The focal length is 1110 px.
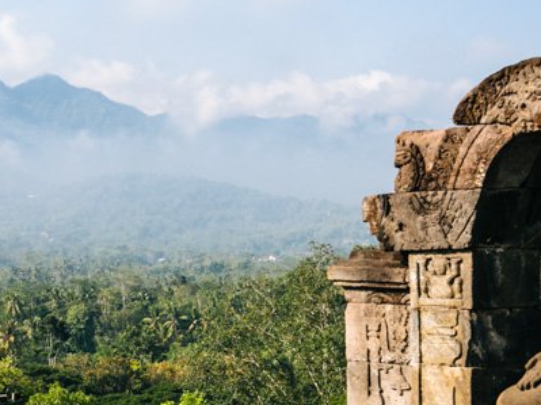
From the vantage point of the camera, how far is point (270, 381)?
127ft

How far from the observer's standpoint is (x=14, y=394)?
133 feet

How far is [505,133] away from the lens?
21.3ft

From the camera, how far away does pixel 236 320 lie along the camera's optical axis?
45.1m

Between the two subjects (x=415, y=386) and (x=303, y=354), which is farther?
(x=303, y=354)

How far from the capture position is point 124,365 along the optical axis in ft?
173

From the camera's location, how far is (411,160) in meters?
7.00

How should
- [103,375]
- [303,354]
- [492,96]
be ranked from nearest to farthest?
[492,96] → [303,354] → [103,375]

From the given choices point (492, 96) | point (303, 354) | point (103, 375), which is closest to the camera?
point (492, 96)

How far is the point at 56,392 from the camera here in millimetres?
35130

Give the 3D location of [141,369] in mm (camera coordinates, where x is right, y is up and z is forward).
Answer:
(-6359, -8241, 54685)

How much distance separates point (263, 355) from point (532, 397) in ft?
110

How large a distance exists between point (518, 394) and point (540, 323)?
633 mm

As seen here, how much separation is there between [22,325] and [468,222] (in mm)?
67690

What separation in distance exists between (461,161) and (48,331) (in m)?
67.5

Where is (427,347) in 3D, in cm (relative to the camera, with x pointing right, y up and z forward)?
(97, -90, 690)

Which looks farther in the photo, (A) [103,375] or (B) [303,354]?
(A) [103,375]

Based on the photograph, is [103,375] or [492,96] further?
[103,375]

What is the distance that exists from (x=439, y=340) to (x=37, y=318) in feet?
239

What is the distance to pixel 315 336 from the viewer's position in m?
39.0

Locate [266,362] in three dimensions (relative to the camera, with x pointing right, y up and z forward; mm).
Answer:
(-146, -5696, 39469)

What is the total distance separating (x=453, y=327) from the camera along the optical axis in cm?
679

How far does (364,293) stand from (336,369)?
3043cm
